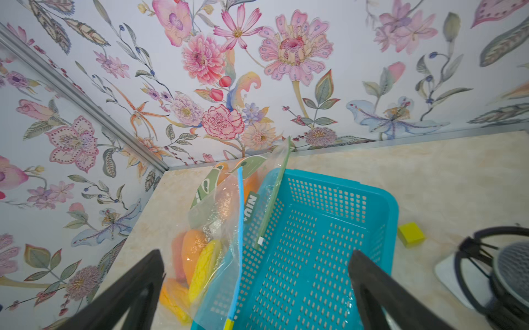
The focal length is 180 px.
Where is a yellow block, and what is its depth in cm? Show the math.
Position in the image: (411, 234)
Edge pixels: (401, 240), (419, 228)
Span in pixels = sqrt((419 - 401)**2 + (240 - 228)**2) = 22 px
Actual span ~ 3.7 cm
Distance = focal length * actual span / span in pixels = 180 * 3.7 / 22 = 30.3 cm
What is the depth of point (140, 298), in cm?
8.0
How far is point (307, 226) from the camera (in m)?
0.438
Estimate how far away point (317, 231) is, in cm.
42.3
